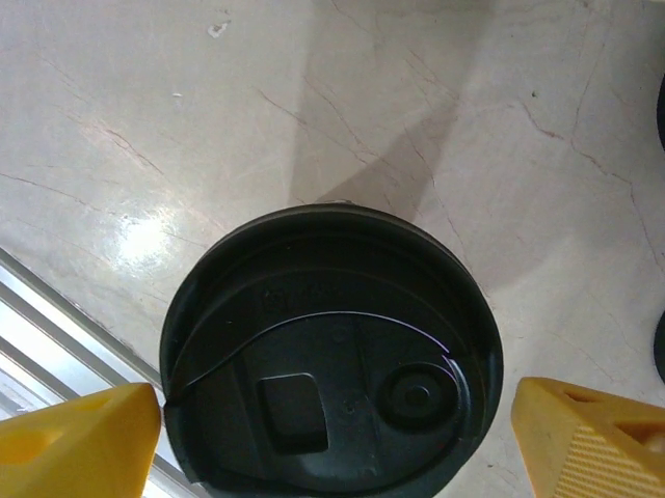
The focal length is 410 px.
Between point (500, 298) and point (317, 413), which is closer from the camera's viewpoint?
point (317, 413)

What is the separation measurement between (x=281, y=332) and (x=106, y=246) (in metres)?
0.168

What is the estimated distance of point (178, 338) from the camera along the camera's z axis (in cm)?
9.9

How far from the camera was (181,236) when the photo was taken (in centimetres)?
21.1

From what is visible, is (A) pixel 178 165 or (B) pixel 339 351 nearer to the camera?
(B) pixel 339 351

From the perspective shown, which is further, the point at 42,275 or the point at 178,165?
the point at 42,275

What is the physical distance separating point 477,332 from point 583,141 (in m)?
0.141

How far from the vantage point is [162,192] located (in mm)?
205

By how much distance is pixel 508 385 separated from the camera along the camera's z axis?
0.225 meters

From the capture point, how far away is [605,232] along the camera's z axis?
0.199m

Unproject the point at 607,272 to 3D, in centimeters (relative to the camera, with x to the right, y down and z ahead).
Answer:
(14.1, 1.1, 20.4)

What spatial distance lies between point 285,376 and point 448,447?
0.137 ft

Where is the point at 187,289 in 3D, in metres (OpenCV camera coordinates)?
(-0.034, 0.010, 0.100)

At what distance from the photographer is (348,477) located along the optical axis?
9.8 cm

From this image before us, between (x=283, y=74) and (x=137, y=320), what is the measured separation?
0.152 metres

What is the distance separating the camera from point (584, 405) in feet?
0.247

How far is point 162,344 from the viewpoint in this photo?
101mm

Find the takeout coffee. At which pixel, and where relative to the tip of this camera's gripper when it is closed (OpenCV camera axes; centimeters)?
(333, 342), offset (0.0, -1.5, -0.5)
